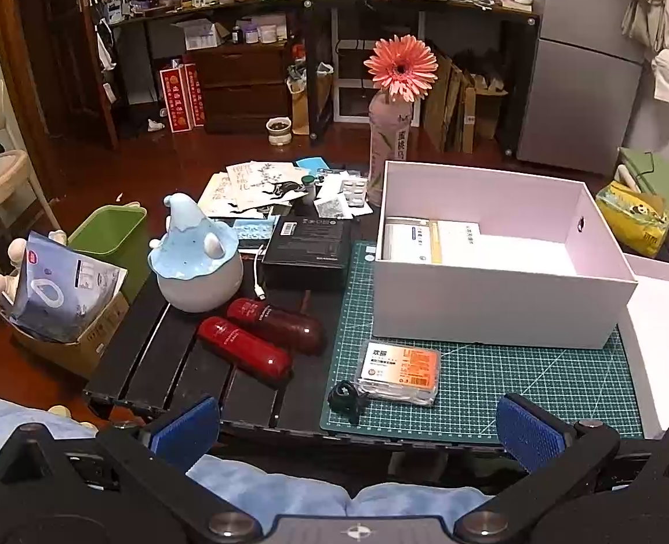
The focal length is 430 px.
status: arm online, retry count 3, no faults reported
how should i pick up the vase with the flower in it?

grip it gently around the body and keep it upright so it doesn't tip or spill.

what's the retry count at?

the retry count is 3.

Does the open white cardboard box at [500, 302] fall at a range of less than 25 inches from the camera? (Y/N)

Y.

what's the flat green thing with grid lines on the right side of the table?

a cutting mat

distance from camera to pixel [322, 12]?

~69.0 inches.

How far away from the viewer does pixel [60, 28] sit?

~72.0 inches.

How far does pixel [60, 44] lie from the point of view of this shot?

~75.4 inches.

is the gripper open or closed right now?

the gripper is open, with its two blue pads wide apart.

